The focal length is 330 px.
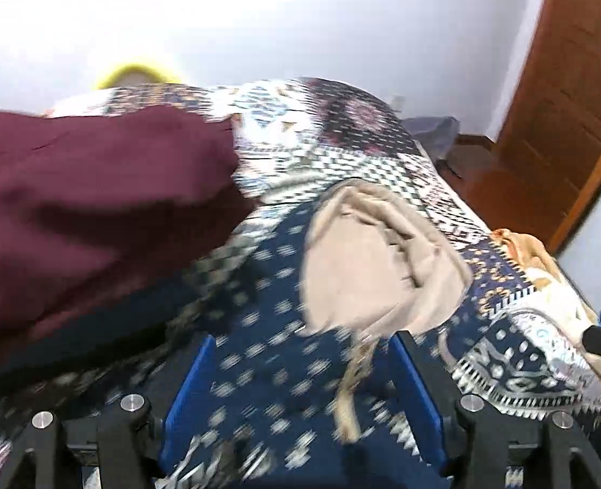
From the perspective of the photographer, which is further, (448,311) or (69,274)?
(448,311)

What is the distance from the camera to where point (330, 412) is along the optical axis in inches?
9.37

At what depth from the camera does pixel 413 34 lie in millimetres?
1303

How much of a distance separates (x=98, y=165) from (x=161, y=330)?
0.564 ft

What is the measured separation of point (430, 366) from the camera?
8.7 centimetres

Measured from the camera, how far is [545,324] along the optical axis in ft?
0.929

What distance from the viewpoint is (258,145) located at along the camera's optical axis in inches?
20.02

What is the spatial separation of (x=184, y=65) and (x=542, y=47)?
6.368 ft

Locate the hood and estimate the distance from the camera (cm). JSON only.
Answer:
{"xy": [378, 262], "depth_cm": 34.4}

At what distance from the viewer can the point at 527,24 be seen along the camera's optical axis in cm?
131.3

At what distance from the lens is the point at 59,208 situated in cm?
12.6

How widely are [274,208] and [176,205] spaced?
227 millimetres

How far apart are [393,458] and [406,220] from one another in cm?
26.9

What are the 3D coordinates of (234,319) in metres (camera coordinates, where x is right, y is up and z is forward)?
(-0.056, -0.063, 0.270)

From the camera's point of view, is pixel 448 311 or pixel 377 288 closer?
pixel 448 311

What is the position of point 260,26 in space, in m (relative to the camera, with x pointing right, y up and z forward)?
(-0.159, 0.863, 1.094)

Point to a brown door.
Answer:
[587, 58]

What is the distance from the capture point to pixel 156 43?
3.271 ft

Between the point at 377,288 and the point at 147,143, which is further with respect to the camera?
the point at 377,288
